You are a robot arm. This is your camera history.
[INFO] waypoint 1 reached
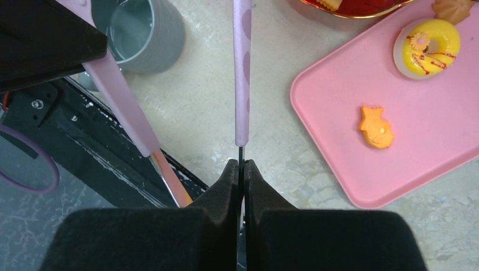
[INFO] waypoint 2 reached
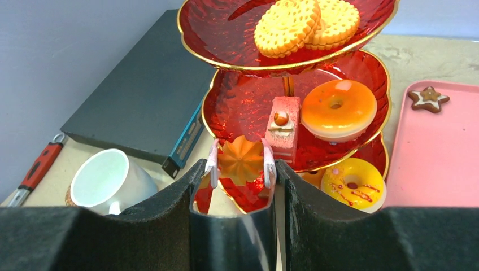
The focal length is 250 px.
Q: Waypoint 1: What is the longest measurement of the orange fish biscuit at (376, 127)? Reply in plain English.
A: It's 6.1 cm long.
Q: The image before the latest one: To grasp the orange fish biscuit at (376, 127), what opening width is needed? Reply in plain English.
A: 3.5 cm wide.
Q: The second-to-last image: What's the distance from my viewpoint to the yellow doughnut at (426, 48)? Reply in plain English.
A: Around 28.3 cm.
